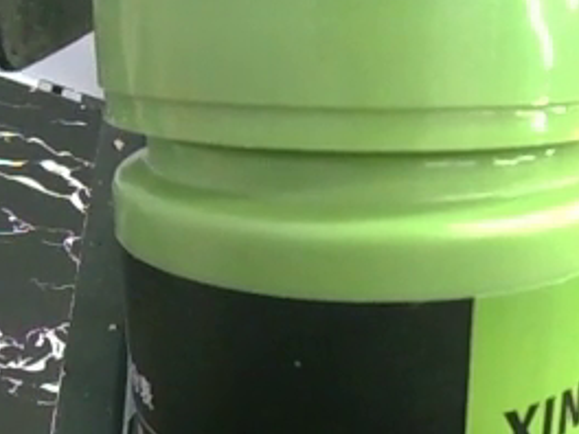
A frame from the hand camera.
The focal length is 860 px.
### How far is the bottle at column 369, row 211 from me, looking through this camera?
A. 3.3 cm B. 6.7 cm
B

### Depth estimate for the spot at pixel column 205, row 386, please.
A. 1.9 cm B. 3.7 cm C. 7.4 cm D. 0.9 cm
C

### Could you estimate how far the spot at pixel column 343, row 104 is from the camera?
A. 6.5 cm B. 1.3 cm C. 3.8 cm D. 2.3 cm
A

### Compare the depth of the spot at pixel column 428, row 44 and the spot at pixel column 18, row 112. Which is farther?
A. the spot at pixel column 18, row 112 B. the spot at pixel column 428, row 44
A

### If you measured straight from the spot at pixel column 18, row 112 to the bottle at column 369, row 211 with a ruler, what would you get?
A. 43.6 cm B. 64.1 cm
B

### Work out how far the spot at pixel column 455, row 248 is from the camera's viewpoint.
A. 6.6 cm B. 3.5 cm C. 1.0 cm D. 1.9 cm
A

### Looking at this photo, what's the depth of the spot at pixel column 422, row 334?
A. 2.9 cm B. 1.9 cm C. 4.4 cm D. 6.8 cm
D

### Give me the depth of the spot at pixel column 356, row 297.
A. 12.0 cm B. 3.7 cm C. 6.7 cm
C

